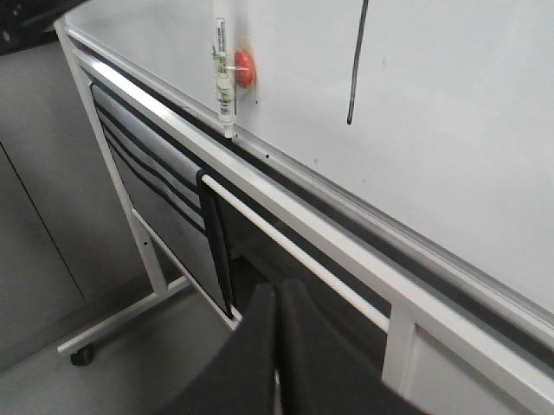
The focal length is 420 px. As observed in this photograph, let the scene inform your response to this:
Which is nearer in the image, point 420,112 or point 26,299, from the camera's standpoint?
point 420,112

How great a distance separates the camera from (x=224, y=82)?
0.331 m

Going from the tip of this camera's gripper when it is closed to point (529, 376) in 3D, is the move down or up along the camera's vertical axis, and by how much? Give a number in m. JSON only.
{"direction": "down", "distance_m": 0.065}

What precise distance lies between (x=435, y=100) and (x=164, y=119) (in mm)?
394

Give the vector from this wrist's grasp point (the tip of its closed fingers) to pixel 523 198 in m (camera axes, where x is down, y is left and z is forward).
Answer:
(-0.032, -0.111, 0.080)

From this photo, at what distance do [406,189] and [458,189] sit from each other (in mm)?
35

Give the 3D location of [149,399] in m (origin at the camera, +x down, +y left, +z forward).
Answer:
(0.523, 0.341, 1.114)

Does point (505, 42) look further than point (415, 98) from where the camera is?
No

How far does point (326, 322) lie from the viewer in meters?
0.090

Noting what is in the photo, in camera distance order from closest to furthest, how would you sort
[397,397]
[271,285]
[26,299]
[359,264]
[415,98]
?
[397,397], [271,285], [415,98], [359,264], [26,299]

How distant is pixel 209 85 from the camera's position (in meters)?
0.401

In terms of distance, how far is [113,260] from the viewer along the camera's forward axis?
1.170 m

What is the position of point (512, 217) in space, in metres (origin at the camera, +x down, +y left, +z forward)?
(0.009, -0.111, 0.206)

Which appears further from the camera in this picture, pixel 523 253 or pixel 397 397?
pixel 523 253

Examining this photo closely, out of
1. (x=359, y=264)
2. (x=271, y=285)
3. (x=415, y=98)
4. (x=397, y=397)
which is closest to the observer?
(x=397, y=397)

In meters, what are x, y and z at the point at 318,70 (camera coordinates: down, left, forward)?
(-0.082, -0.024, 0.270)

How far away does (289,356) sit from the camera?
0.082m

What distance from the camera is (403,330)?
30.5cm

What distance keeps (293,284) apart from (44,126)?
3.042 feet

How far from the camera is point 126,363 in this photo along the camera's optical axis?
119.4cm

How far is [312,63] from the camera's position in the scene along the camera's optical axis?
0.891 feet

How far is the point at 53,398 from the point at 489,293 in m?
1.241

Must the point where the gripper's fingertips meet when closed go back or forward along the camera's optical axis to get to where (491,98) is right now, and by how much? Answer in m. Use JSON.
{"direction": "forward", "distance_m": 0.073}

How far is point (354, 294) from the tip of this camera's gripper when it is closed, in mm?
235

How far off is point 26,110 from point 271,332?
3.050ft

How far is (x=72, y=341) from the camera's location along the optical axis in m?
1.181

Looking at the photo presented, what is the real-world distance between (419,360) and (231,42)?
270mm
